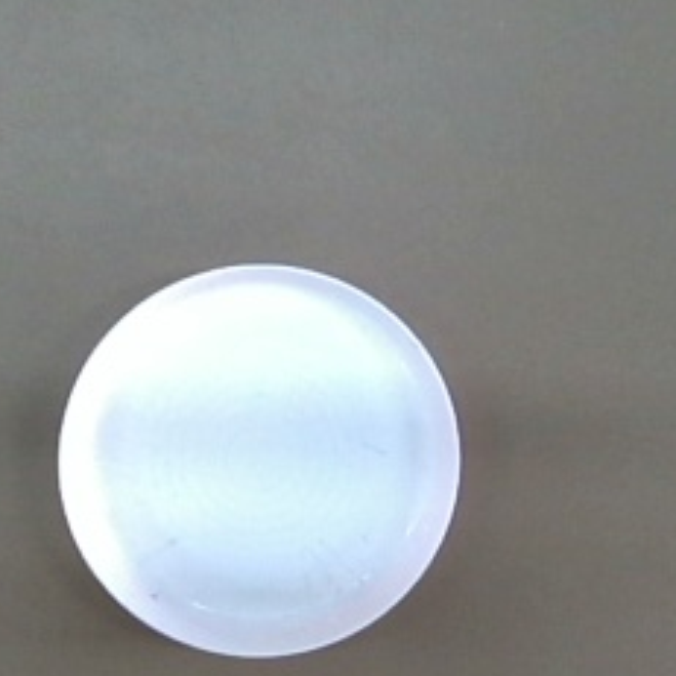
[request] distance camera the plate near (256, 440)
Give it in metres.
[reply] 0.537 metres
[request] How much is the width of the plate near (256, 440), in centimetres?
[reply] 18.4 centimetres
